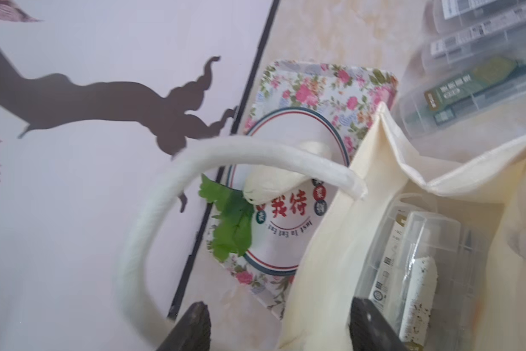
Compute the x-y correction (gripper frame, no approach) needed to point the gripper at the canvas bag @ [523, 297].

Go 12.5 centimetres right and 3.6 centimetres down.

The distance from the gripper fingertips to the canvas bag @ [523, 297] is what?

That's about 13.5 centimetres.

